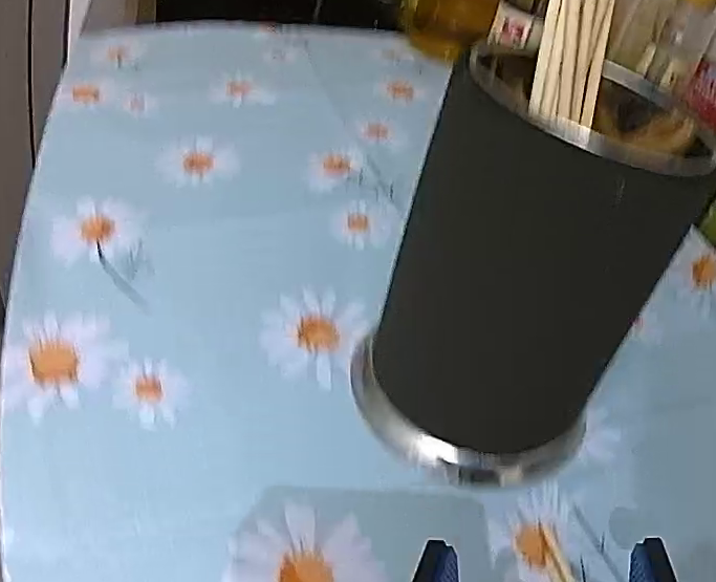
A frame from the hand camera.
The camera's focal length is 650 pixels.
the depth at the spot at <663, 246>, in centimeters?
20.8 centimeters
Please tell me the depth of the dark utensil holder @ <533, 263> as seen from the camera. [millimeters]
210 millimeters
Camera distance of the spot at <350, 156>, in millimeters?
481 millimeters
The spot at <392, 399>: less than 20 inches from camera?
Yes
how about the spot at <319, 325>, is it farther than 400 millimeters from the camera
No
